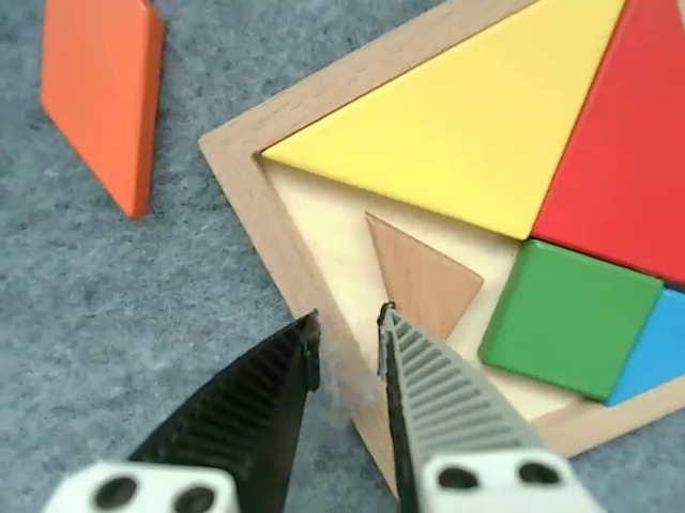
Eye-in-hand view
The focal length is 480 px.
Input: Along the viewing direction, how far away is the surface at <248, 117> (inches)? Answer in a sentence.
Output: Seen from the camera, the surface at <248, 117> lies at a depth of 4.6 in.
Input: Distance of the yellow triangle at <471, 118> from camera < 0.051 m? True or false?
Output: False.
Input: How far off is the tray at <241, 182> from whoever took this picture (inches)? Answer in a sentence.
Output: Looking through the camera, the tray at <241, 182> is about 4.7 in away.
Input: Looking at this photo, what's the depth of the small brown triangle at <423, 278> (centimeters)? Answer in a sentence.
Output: Relative to the camera, the small brown triangle at <423, 278> sits at a depth of 12.6 cm.
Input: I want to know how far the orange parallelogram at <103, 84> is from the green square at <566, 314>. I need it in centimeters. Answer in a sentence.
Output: The straight-line distance between the orange parallelogram at <103, 84> and the green square at <566, 314> is 12.7 cm.
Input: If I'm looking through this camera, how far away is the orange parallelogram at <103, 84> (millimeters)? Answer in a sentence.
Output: From where the picture was taken, the orange parallelogram at <103, 84> is about 114 mm away.
